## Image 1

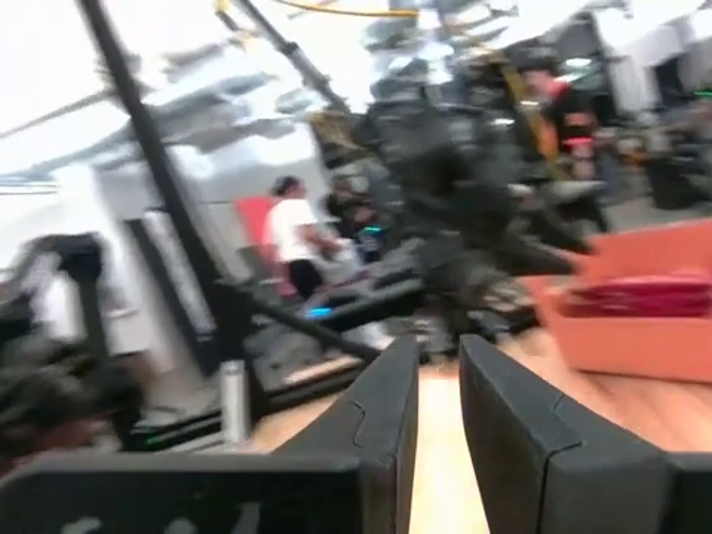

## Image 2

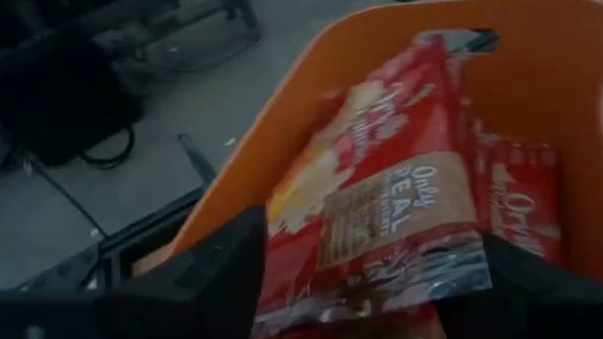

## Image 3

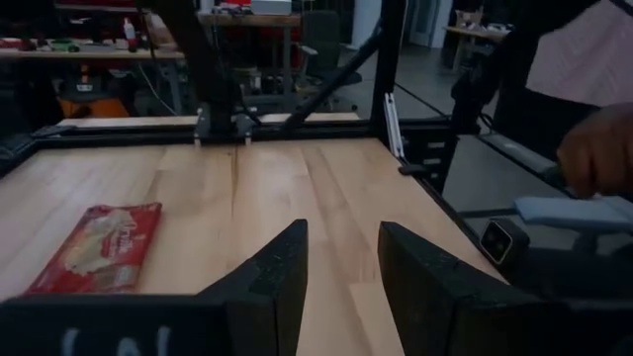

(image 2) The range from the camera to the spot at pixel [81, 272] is 29.2cm.
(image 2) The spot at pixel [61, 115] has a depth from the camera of 203.6cm.
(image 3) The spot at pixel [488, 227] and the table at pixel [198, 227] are 38.7cm apart.
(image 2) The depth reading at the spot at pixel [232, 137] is 187.6cm.
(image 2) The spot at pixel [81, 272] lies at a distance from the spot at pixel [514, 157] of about 33.4cm.
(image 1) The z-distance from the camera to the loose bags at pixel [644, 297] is 49.6cm.
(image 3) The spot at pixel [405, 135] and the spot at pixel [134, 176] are 57.9cm apart.
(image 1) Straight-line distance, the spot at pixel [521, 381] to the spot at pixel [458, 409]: 53.2cm.
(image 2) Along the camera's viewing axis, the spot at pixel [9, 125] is 191.6cm out.
